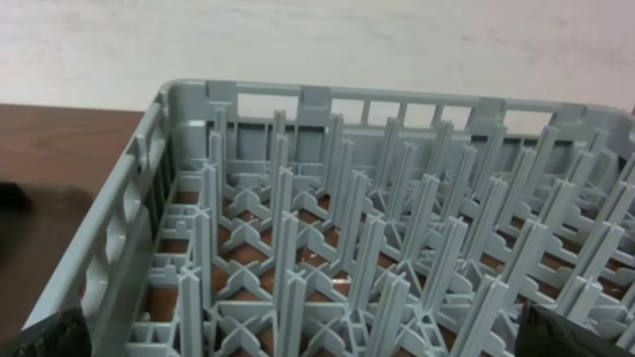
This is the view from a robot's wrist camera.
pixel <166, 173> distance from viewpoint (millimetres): 380
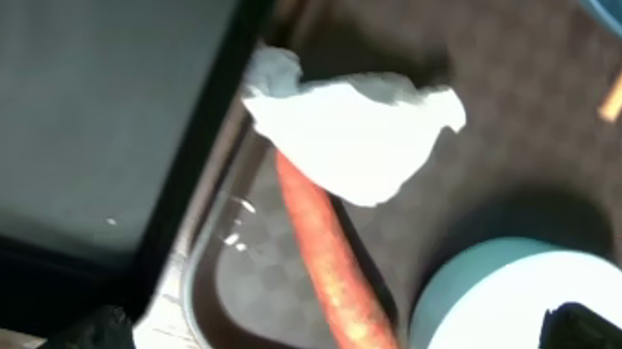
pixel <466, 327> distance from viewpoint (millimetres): 304
